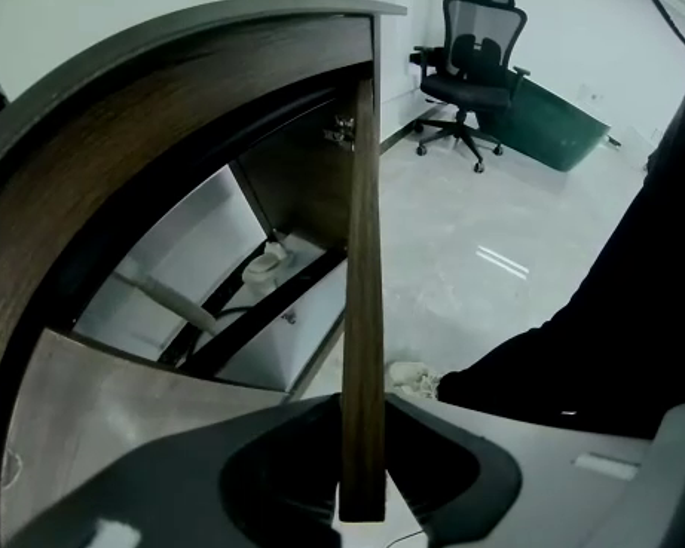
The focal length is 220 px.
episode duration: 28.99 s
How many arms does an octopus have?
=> Eight
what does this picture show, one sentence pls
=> A gripper at the edge of an open wooden cabinet door, with piping inside the cabinet and an office chair in the room behind.
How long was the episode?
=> The episode lasted 28.99 s.
Is it pixel (477, 266) or the white pipe fitting seen at (263, 266) that's farther from the camera?
=> pixel (477, 266)
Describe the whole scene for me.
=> A wrist or gripper camera looks at an open dark wood cabinet with pale pipework inside, and the jaws are at the edge of the door. Beyond it is a glossy light floor with a black mesh-back office chair and a dark green panel or tub-like object by the wall. A person's dark-clothed leg and a light shoe are on the right.
Determine the distance from the white pipe fitting seen at (263, 266) to pixel (427, 189).
=> 85.7 cm
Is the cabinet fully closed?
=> No, it's open.
